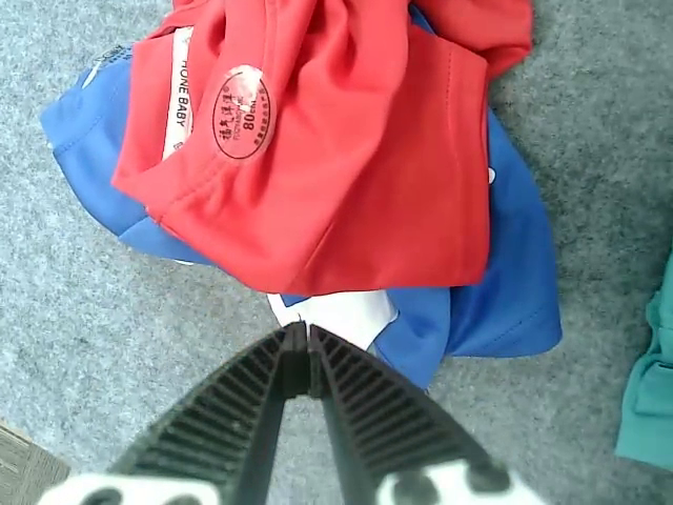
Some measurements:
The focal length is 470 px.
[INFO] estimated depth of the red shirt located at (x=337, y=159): 171 mm
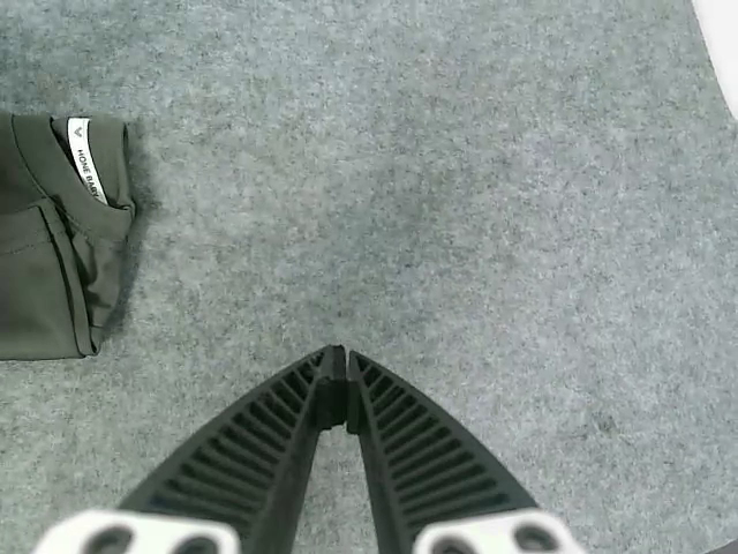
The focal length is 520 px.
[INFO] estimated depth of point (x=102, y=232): 286 mm
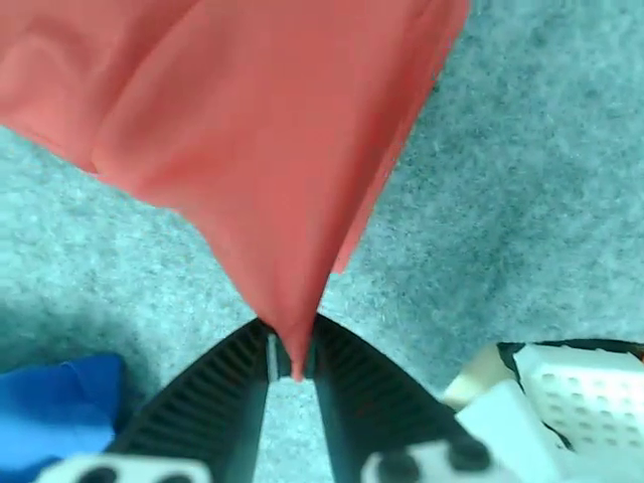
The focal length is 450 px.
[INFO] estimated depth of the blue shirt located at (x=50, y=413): 160 mm
